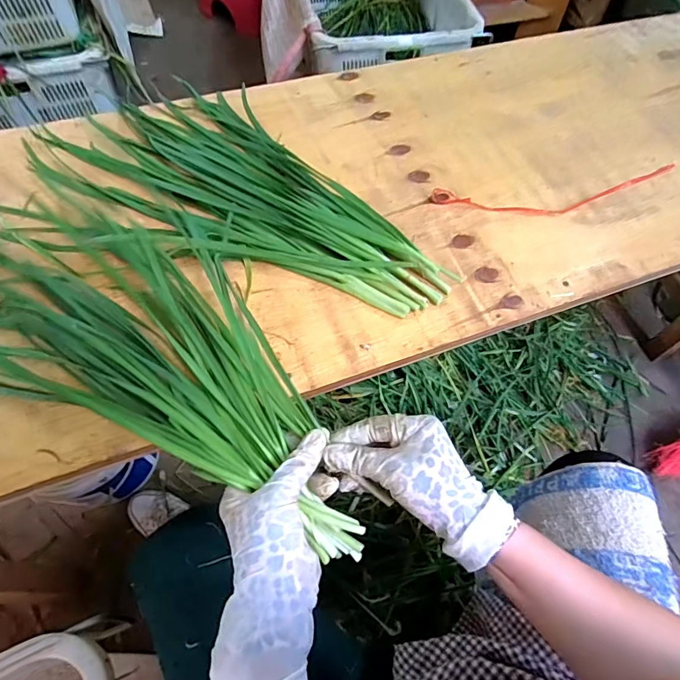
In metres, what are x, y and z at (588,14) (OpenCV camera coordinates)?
(0.917, -1.189, 1.675)

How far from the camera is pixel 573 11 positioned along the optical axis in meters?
1.703

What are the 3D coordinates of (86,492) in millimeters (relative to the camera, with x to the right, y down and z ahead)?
(-449, 276, 817)

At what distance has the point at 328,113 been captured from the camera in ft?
2.040

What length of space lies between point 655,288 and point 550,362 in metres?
0.480

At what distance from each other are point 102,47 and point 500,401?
4.406 ft

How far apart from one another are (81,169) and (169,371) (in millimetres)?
316

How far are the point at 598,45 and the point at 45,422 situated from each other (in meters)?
0.905

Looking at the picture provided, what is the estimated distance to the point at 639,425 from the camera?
105.6cm

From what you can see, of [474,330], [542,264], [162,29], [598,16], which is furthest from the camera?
[162,29]

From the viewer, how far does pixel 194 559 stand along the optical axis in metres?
0.448

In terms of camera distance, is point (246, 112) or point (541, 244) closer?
point (541, 244)

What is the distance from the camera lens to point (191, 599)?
1.424ft

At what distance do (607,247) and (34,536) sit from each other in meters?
1.120

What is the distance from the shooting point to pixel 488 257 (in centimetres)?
48.7

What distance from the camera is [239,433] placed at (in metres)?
0.348

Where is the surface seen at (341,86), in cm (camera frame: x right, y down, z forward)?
(0.5, -35.3, 65.6)

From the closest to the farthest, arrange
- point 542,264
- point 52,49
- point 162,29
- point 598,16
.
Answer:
point 542,264 → point 52,49 → point 598,16 → point 162,29

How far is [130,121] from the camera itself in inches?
23.79

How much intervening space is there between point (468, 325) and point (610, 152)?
1.138 ft

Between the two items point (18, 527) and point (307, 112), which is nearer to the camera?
point (307, 112)

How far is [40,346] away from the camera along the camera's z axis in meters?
0.416

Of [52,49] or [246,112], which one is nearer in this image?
[246,112]
